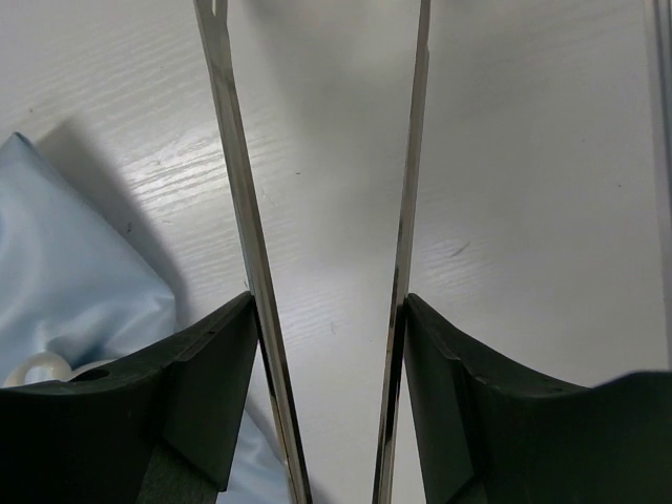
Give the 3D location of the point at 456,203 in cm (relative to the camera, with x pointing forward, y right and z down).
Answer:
(22.3, 6.0, -2.5)

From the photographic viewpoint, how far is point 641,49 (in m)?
0.199

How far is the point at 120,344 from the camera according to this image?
236mm

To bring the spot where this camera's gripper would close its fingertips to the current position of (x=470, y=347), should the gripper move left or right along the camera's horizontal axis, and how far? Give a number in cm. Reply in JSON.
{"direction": "right", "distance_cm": 3.5}

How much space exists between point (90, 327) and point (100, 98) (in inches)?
4.78

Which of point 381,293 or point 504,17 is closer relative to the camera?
point 504,17

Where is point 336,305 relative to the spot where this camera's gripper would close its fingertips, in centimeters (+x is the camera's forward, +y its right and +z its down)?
(9.3, 0.1, 1.4)

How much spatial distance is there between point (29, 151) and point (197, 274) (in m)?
0.096

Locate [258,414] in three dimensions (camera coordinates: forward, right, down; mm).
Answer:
(268, -57, 108)

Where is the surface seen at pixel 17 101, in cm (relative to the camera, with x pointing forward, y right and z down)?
(19.7, -15.8, -7.1)

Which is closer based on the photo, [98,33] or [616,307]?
[98,33]

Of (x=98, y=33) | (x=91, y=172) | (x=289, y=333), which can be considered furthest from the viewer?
(x=289, y=333)

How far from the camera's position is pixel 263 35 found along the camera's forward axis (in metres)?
0.191

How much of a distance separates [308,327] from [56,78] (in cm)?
18.0

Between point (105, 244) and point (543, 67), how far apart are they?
9.21 inches

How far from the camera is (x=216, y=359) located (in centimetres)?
10.2

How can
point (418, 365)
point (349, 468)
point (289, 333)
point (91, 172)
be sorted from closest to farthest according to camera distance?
point (418, 365) < point (91, 172) < point (289, 333) < point (349, 468)

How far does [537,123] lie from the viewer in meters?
0.210

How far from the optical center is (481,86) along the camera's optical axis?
20.2cm

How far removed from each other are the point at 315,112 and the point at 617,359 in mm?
244

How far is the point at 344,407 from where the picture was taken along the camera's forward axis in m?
0.269

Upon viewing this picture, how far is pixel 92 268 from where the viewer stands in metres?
0.209

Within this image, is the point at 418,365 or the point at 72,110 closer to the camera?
the point at 418,365

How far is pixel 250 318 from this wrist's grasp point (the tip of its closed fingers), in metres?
0.029

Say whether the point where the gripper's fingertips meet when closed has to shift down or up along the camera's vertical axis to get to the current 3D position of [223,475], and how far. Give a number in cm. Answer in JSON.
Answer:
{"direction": "down", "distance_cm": 4.1}

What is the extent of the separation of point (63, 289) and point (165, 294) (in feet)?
0.166

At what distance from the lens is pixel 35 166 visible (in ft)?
0.600
